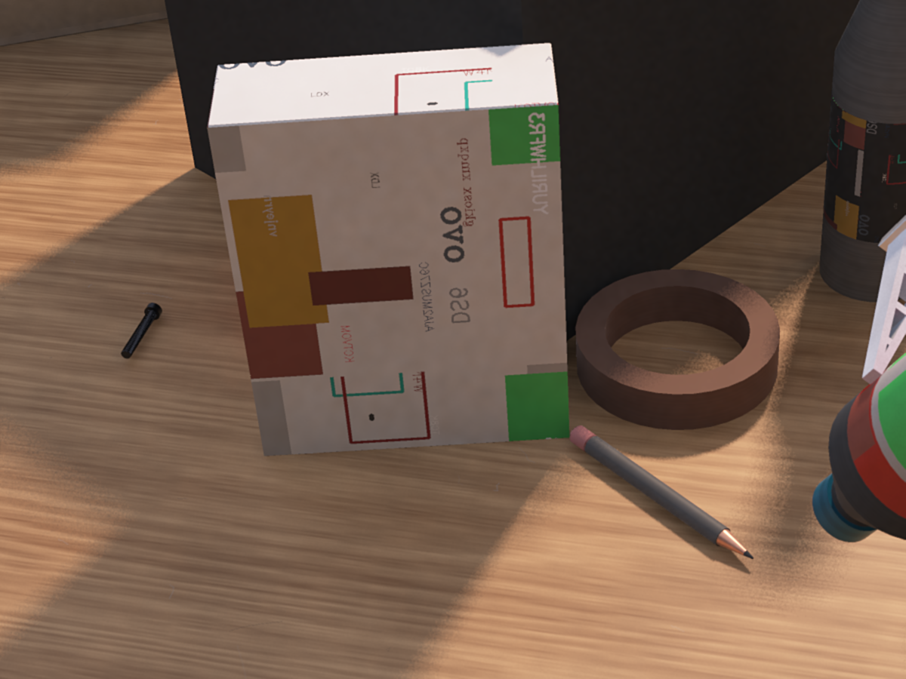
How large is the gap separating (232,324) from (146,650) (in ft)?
0.803

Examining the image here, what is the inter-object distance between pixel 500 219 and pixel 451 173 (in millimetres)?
34

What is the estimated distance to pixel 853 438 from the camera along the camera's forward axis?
0.712 metres

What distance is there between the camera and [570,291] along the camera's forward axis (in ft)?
3.227

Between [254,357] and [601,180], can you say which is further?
[601,180]

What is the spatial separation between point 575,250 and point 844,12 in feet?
0.779

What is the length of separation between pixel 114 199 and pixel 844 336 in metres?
0.458

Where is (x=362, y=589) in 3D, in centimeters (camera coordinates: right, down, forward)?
(-4.3, 11.8, 86.3)

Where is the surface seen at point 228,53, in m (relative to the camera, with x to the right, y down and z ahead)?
(-0.131, -0.167, 1.068)

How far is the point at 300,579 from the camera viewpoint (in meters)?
0.871

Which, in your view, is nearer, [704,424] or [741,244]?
[704,424]

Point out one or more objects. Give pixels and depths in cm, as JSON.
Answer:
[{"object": "box", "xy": [396, 246], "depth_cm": 86.1}]

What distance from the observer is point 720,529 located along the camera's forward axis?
2.836 feet

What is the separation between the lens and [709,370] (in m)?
0.935

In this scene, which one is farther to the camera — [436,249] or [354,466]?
[354,466]

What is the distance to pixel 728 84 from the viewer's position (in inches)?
39.80

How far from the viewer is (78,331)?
103.7cm

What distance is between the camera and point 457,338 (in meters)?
0.896
